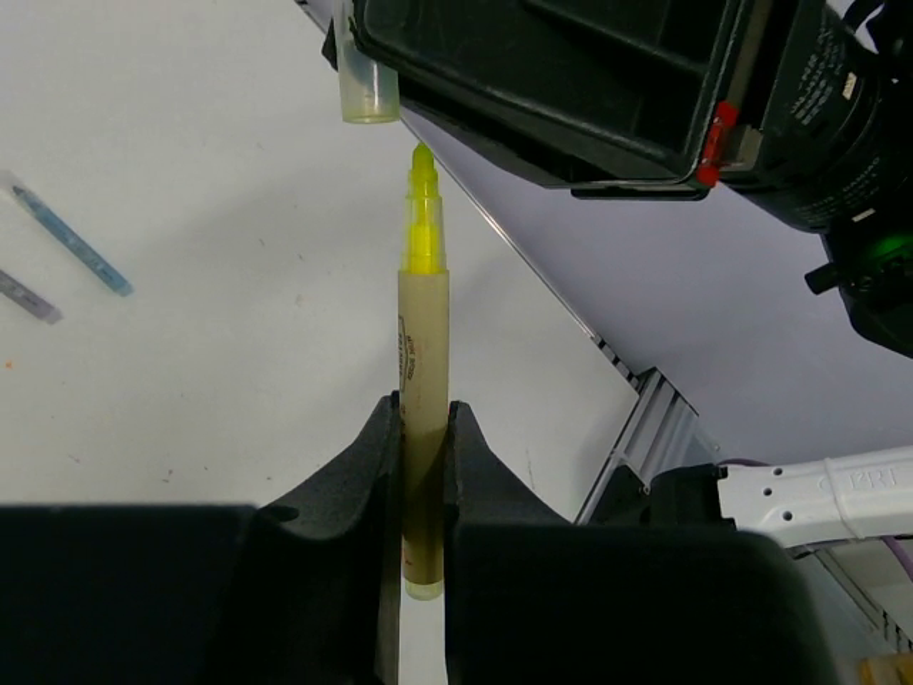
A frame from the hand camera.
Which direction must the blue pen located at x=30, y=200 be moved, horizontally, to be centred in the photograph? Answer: right
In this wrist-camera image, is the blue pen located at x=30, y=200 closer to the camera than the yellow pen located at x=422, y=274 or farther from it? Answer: farther
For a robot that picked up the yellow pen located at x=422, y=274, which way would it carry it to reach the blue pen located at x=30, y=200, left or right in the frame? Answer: left
